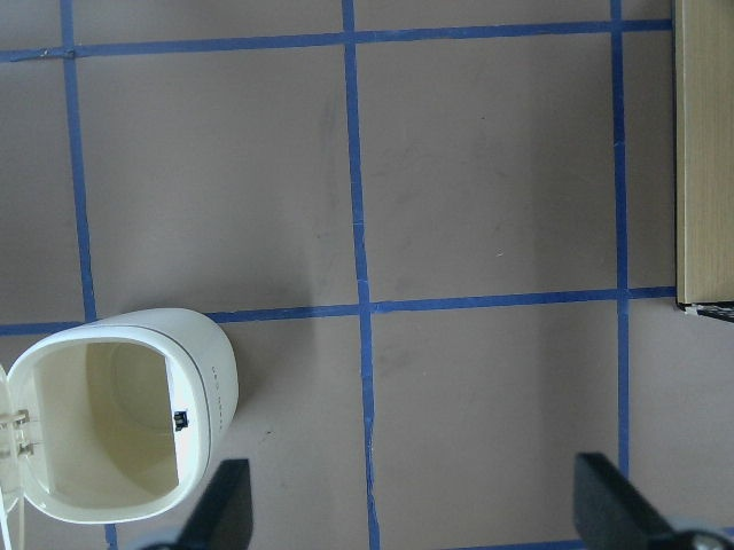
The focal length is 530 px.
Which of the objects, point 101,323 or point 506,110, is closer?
point 101,323

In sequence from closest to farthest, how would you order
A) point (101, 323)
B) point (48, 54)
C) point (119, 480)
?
point (101, 323) → point (119, 480) → point (48, 54)

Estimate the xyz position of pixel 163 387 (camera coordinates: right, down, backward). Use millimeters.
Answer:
(-187, 103, -470)

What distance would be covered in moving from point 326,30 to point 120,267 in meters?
0.273

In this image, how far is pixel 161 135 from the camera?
1.501 feet

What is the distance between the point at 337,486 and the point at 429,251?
9.18 inches

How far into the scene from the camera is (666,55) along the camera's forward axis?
18.30 inches

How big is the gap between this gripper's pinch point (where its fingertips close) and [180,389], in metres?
0.230

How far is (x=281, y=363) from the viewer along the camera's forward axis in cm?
47.9

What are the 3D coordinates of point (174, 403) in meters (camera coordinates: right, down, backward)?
(-0.131, 0.087, -0.349)

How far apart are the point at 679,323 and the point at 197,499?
47.4 cm

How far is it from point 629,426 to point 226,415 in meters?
0.364

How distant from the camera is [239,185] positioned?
463 millimetres

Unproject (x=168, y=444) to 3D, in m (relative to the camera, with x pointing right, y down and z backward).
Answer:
(-0.181, 0.152, -0.465)

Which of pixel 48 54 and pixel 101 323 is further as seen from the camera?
pixel 48 54

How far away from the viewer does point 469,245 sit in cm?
47.4

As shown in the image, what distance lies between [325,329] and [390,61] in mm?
242

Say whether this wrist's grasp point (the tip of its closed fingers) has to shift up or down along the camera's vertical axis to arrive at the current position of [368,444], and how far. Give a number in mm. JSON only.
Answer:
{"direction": "down", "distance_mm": 99}

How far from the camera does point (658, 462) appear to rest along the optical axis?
49.8 cm

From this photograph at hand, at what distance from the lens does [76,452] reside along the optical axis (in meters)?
0.402

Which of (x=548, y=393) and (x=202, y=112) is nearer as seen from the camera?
(x=202, y=112)

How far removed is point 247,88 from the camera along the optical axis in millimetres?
456

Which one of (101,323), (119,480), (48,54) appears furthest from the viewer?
(48,54)

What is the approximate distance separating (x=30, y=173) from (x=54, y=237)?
5.8 centimetres

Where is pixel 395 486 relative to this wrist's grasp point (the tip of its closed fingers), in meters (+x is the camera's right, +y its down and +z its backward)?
(0.009, 0.140, -0.333)

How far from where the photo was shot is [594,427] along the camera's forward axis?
493mm

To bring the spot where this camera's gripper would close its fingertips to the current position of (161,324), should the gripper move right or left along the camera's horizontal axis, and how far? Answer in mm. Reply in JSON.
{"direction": "left", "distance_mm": 161}
